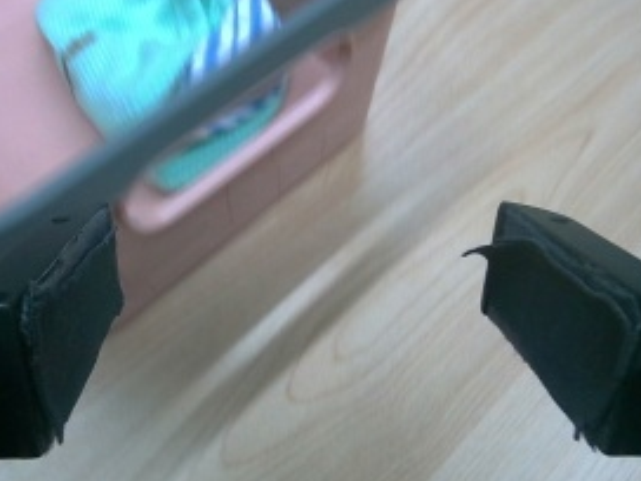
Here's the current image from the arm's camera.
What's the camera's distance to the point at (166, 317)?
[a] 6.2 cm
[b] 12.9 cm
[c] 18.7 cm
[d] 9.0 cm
[c]

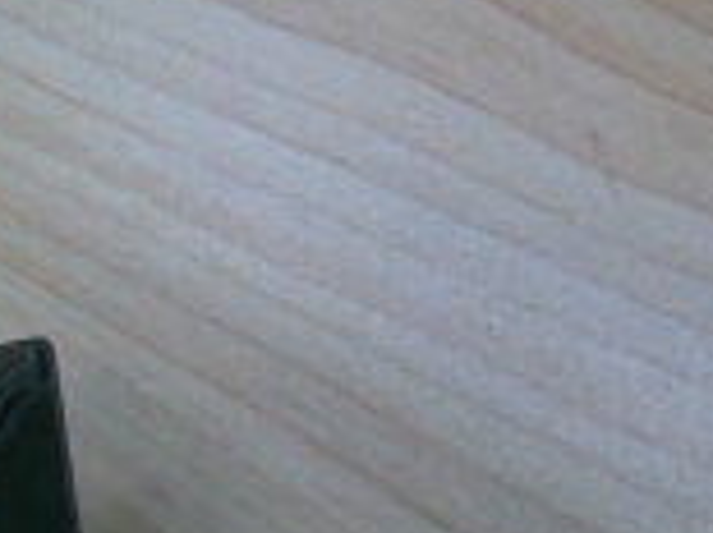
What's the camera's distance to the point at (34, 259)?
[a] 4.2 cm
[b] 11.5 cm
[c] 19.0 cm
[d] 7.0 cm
[b]

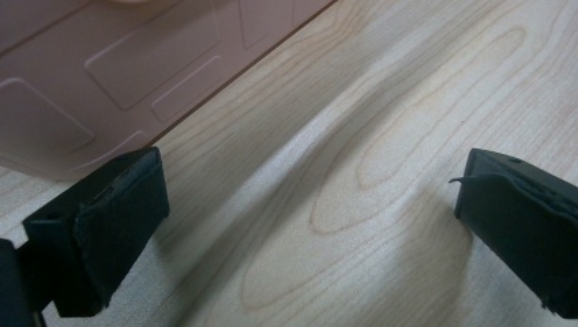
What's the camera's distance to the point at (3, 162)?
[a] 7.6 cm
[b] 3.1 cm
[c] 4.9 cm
[a]

